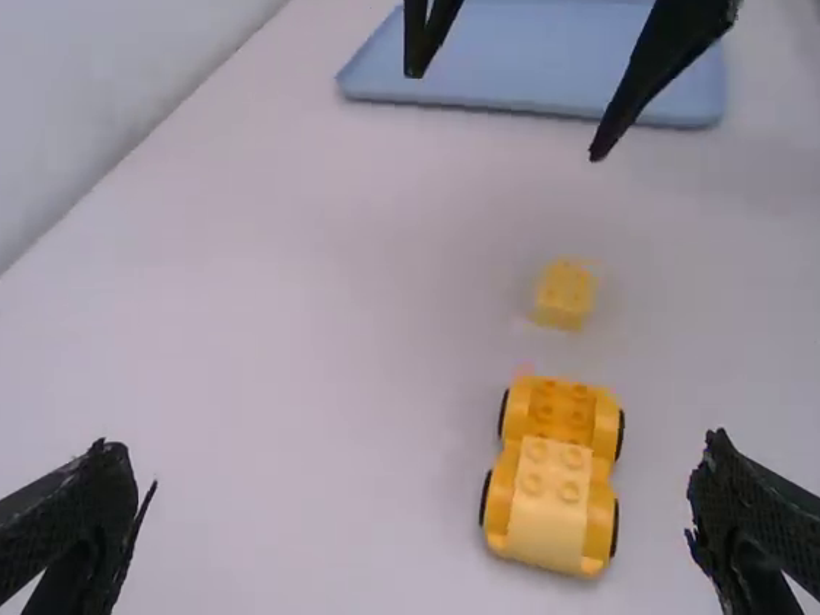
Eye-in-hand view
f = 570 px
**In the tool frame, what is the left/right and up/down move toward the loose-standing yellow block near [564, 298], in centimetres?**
Shift 9.6 centimetres to the right and 9.6 centimetres down.

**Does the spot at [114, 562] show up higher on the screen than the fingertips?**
No.

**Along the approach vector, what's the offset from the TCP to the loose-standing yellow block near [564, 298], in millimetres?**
235 millimetres in the pointing direction.

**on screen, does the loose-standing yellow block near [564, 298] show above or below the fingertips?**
In the photo, the loose-standing yellow block near [564, 298] is above the fingertips.

